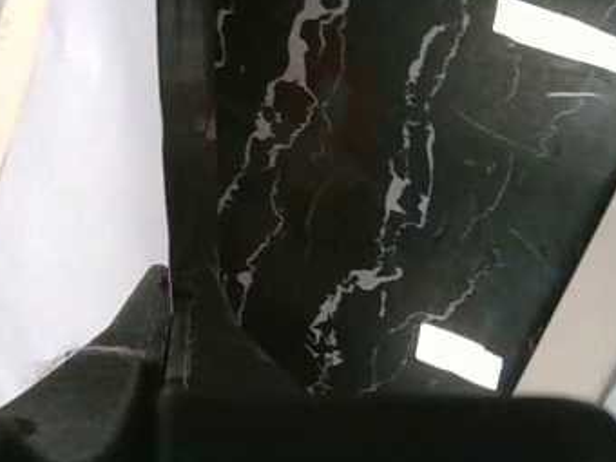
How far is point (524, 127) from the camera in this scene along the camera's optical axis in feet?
1.066

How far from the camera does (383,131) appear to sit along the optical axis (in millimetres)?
339

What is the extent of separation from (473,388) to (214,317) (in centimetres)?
25.4

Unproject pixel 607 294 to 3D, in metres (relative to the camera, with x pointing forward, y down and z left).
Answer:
(0.321, 0.024, -0.115)

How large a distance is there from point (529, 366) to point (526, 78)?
0.382 feet

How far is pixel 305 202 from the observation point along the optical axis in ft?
1.155

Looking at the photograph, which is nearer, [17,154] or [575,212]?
[575,212]

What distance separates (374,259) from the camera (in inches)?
13.71

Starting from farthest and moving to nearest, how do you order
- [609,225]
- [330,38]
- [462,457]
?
[330,38], [609,225], [462,457]

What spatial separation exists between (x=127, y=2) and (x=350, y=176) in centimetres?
12.9

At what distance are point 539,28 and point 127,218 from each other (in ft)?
0.650

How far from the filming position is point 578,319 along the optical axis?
0.326m

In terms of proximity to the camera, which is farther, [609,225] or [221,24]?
[221,24]

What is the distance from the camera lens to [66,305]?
0.385 m

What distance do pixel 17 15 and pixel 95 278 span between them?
0.132 meters

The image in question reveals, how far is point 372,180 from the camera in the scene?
0.343 meters

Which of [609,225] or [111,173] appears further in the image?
[111,173]

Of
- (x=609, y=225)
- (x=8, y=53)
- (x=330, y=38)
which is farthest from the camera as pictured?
(x=8, y=53)

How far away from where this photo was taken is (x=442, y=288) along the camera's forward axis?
1.124 ft

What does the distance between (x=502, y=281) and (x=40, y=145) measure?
0.225 m

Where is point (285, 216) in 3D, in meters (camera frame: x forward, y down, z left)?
(0.356, -0.007, 0.011)

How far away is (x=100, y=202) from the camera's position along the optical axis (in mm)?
372

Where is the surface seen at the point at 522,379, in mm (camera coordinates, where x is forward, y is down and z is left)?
(336, 60, -86)
